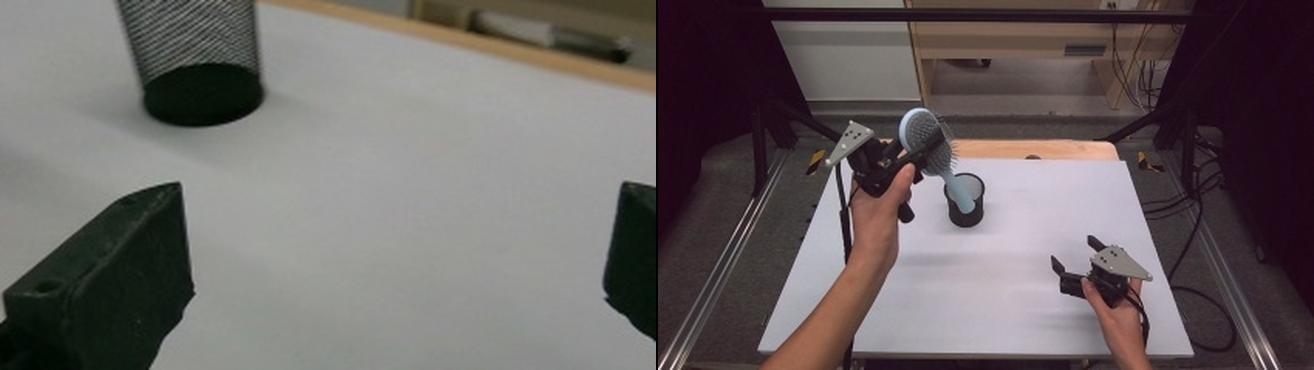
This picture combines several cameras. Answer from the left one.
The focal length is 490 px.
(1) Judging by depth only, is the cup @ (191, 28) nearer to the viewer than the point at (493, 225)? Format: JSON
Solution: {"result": false}
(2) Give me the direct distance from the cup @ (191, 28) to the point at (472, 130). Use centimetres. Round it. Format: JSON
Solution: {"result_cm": 18}
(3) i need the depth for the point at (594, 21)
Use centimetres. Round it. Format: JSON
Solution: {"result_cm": 127}
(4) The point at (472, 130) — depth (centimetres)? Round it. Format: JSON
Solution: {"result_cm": 31}
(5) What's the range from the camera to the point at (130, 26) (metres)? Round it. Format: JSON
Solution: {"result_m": 0.28}
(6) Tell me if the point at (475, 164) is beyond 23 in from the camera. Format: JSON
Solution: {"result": false}
